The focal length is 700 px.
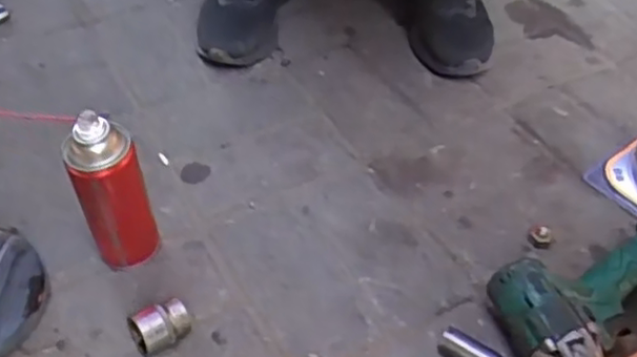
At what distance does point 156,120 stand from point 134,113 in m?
0.028

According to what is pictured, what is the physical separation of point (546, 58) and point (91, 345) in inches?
25.60

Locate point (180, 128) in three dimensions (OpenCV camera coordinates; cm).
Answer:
(-16.1, -5.8, 80.9)

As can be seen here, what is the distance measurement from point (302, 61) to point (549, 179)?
33.7 cm

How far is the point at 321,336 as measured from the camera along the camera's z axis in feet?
2.082

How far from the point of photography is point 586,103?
0.866 meters

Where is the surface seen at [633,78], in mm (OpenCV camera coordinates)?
(406, -130, 909)

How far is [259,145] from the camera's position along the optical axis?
78.9cm

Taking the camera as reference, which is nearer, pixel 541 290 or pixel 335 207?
pixel 541 290

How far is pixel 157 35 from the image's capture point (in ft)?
3.005

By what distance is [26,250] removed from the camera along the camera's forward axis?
65.0 centimetres

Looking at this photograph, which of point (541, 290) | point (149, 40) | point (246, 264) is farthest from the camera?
point (149, 40)

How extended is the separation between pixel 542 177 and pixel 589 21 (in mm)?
316

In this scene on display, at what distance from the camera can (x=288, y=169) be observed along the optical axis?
766mm

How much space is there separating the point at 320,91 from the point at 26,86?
0.359m

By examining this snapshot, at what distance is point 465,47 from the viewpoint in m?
0.864

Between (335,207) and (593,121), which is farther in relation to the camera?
(593,121)

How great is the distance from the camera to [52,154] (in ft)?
2.543

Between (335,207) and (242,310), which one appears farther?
(335,207)

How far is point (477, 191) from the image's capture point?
0.759 meters

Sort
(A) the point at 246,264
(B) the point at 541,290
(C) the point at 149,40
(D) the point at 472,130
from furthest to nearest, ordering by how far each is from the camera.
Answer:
(C) the point at 149,40, (D) the point at 472,130, (A) the point at 246,264, (B) the point at 541,290

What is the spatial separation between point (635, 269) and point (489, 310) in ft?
0.441

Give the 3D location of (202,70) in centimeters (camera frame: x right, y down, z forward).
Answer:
(-14.6, -13.5, 87.0)
